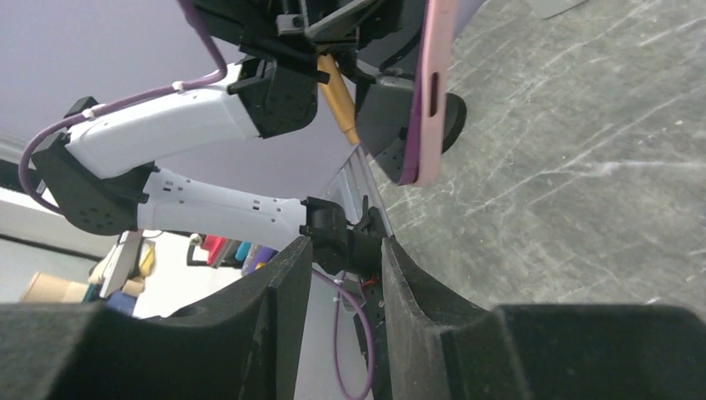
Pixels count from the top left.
Determine the axial distance between the fingertips and the pink-cased phone. I need it in centimeters. 5cm
The pink-cased phone, relative to the gripper: left side or right side? Right
